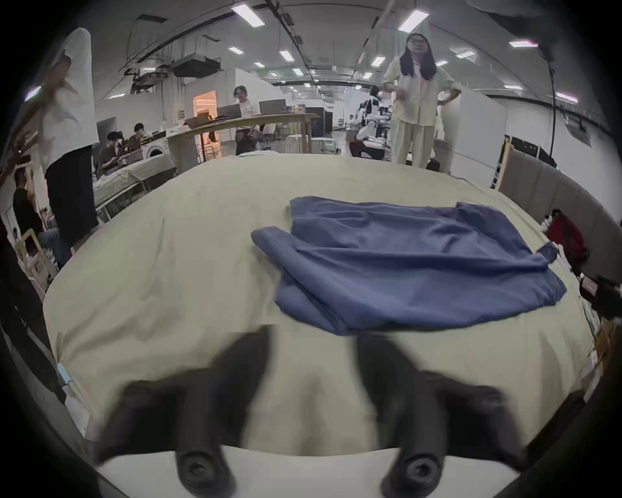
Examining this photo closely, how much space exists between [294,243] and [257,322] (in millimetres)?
111

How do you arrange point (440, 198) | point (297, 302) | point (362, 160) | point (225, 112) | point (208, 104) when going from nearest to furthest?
point (297, 302), point (440, 198), point (362, 160), point (225, 112), point (208, 104)

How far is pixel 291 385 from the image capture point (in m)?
0.12

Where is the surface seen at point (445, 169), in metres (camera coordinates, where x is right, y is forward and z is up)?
(2.351, 2.491, 1.416)

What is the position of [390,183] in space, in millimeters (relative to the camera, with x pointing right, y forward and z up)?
(262, 555, 222)

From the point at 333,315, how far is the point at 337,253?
8.3cm

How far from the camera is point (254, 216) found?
351 mm

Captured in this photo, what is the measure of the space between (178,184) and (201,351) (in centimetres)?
71.4

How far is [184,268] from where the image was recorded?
0.23 meters

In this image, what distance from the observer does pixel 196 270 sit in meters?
0.23

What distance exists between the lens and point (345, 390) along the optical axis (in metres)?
0.12

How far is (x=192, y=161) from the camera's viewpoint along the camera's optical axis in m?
2.02

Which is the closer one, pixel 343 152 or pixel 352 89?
pixel 343 152

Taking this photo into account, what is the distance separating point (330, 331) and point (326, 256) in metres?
0.09

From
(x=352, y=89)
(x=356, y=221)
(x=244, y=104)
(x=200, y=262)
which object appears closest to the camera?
(x=200, y=262)

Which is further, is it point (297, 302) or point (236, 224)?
point (236, 224)

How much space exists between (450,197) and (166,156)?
7.201 ft

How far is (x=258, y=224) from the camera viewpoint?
32.4 centimetres

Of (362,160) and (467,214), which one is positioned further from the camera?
(362,160)

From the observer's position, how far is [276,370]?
0.14m

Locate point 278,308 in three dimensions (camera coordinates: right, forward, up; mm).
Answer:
(-35, 189, -64)

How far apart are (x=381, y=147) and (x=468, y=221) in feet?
11.32

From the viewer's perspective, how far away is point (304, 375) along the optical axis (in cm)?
13.2
